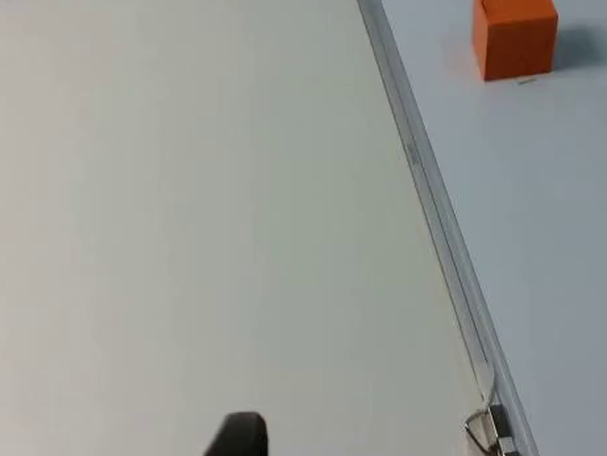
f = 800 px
1. What's the extra depth of the spot at 428,71 beyond the spot at 153,376?
15.4 centimeters
2. Quick one: depth of the spot at 194,133?
61.1 centimeters
3. Please tell me the depth of the spot at 75,405 as seen from the camera.
46.2 centimeters
4. What depth does the camera see the spot at 341,7 at?
70.8 centimeters
5. how far away is the spot at 57,152 from the camera in this shot
61.0 centimeters
6. Estimate the distance from the camera to the spot at 63,119.
63.4 centimeters
